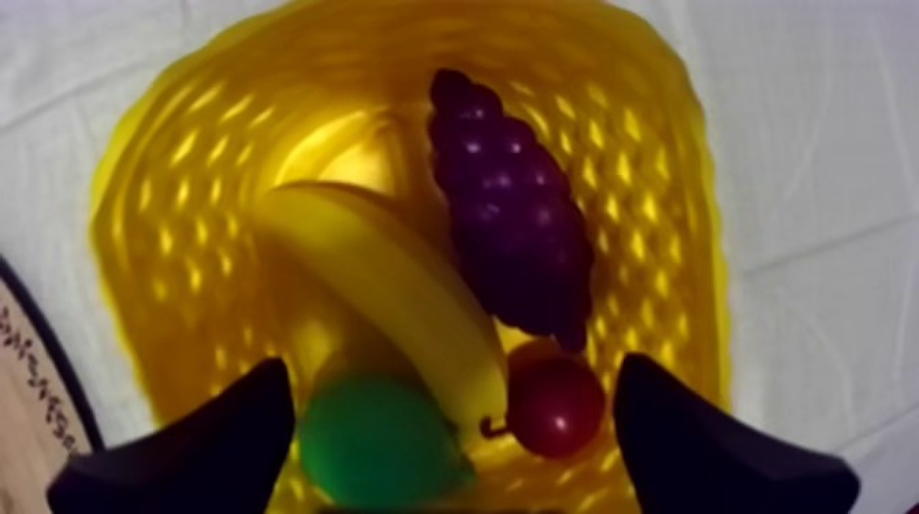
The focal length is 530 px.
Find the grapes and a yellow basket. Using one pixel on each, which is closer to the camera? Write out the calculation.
Grapes: pixel (514, 219), depth: about 19.1 cm
Yellow basket: pixel (163, 192), depth: about 14.7 cm
Compare the depths: 14.7 < 19.1
Closer: yellow basket
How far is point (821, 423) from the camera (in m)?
0.293
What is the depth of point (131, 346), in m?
0.125
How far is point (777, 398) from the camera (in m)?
0.283
